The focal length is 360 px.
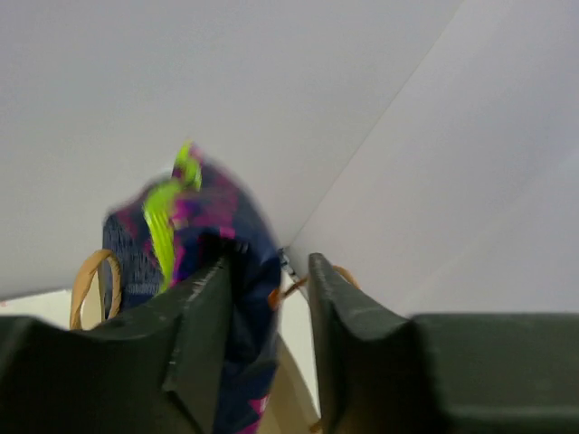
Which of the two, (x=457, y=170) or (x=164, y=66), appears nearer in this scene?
(x=164, y=66)

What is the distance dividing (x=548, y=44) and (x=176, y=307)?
0.54m

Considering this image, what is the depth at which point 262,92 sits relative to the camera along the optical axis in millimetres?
426

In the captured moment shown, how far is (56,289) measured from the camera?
0.48m

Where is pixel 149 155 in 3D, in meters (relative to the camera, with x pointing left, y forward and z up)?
(0.151, 0.403, 0.074)

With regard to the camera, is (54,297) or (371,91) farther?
(371,91)

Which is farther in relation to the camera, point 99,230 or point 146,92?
point 99,230

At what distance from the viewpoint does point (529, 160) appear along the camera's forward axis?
45.1 centimetres

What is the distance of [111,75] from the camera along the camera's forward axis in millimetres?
317

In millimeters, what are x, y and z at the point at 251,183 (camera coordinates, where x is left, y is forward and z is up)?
(47, 542, 56)

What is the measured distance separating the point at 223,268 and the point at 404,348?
9.2 cm

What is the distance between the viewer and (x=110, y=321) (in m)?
0.08

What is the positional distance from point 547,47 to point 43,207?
61.2 centimetres

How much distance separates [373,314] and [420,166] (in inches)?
20.42

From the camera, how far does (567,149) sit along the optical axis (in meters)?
0.42

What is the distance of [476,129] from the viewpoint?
491mm

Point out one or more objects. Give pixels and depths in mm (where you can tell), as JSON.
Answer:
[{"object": "loop handles", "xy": [91, 283]}, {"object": "large dark purple packet", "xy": [204, 245], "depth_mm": 134}]

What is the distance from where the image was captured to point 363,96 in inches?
20.97
